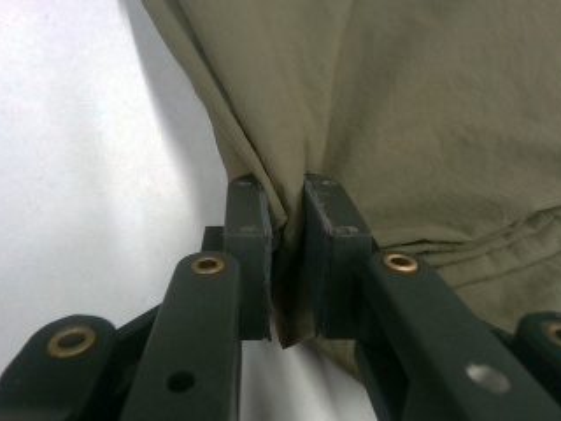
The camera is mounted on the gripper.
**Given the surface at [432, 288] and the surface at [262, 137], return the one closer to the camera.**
It looks like the surface at [432, 288] is nearer.

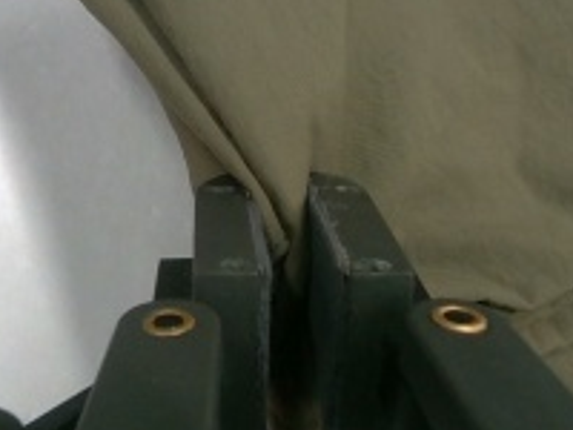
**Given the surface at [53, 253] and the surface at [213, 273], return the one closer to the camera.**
It looks like the surface at [213, 273] is nearer.

